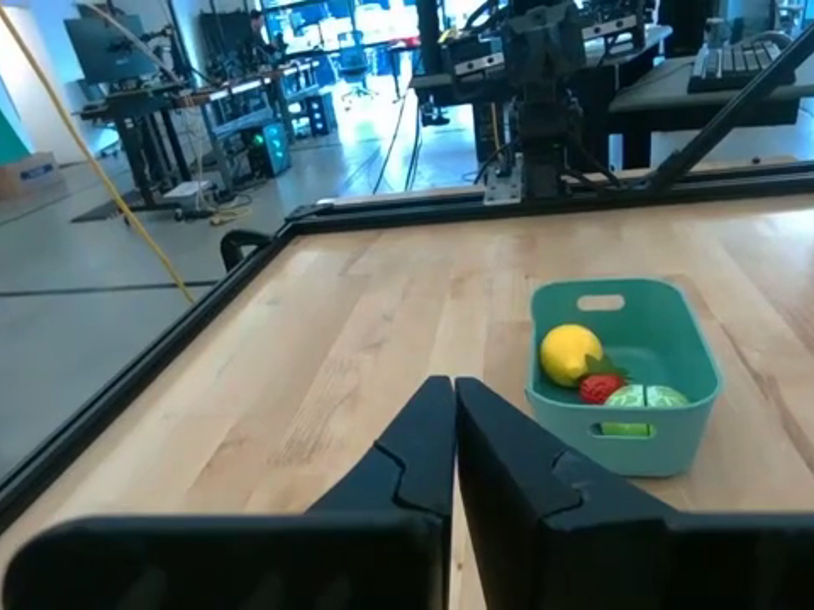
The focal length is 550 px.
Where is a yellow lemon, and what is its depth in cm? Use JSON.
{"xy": [568, 344], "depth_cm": 37.1}
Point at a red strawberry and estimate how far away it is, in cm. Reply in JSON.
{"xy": [599, 383], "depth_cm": 34.5}
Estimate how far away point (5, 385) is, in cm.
216.2
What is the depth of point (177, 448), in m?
0.401
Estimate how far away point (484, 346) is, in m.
0.459
